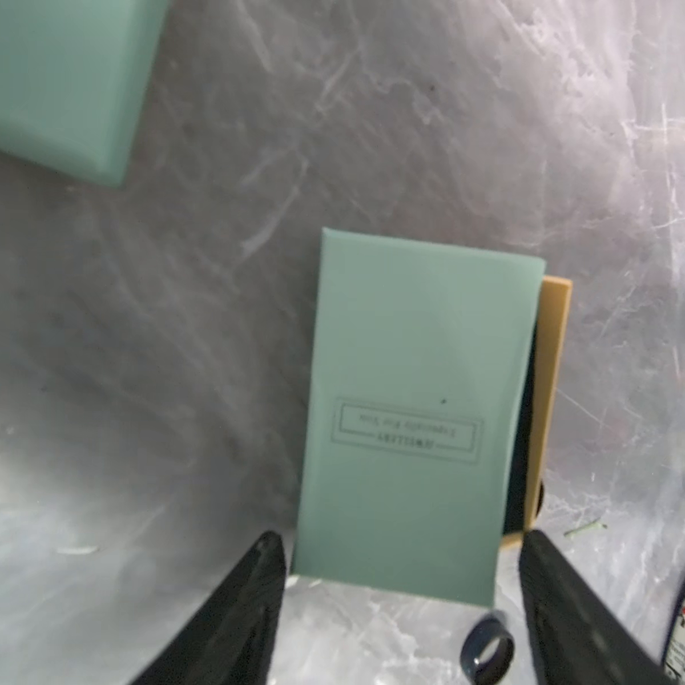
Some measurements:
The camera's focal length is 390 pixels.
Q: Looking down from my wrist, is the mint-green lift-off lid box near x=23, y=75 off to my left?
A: Yes
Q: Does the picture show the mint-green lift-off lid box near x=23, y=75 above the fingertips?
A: Yes
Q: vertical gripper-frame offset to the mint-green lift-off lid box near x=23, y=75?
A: 9.4 centimeters up
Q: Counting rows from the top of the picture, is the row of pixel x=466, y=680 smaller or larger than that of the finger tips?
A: Larger
